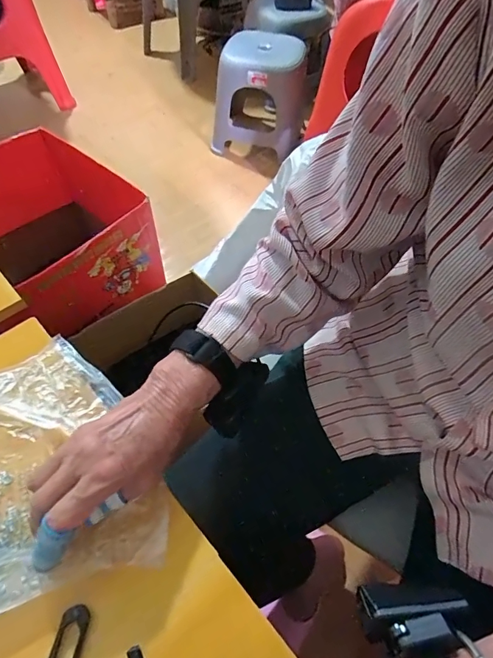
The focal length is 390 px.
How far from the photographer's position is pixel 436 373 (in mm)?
316

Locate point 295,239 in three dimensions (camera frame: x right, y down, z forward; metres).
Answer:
(0.042, -0.077, 0.339)

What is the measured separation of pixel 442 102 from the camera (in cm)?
19.8

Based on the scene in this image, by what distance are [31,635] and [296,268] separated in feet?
1.092

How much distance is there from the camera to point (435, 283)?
263 millimetres

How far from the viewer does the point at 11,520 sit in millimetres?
307

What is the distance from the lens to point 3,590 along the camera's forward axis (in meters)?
0.278

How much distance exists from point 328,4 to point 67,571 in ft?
5.722

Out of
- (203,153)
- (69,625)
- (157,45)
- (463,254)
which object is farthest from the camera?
(157,45)

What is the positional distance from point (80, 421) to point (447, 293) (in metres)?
0.314

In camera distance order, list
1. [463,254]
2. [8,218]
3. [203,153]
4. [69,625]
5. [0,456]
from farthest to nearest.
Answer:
[203,153]
[8,218]
[0,456]
[69,625]
[463,254]

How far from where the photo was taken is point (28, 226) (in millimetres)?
923

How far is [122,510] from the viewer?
1.014ft

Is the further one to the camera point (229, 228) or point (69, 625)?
point (229, 228)

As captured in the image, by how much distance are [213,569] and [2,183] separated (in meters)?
0.887

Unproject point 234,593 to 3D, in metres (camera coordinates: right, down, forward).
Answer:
(-0.009, 0.197, 0.295)

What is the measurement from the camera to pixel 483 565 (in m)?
0.331

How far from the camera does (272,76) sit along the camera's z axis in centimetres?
119.0

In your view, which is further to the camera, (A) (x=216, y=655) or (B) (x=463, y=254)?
(A) (x=216, y=655)

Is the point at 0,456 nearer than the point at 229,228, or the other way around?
the point at 0,456

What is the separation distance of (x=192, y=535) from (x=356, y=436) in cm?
18.1

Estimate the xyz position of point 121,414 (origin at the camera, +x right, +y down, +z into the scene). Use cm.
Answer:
(-9.6, 6.5, 30.1)

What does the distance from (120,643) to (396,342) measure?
12.58 inches
